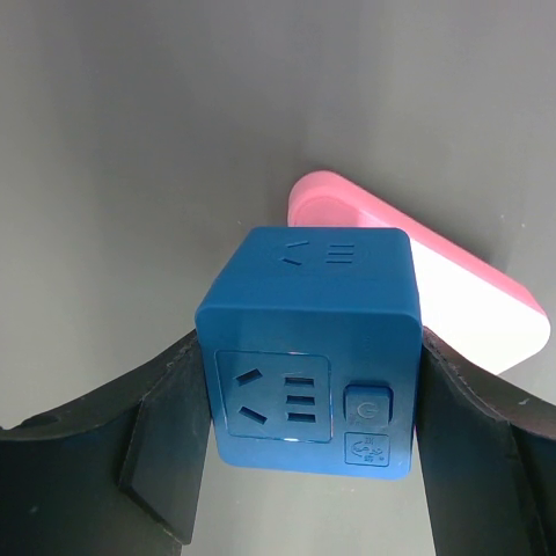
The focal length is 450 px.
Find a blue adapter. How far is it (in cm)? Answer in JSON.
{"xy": [309, 327], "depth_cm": 11.2}
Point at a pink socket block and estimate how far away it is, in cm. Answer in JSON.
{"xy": [484, 313], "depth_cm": 20.2}
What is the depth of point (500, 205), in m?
0.23
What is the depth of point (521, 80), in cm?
20.1
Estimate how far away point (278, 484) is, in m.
0.30
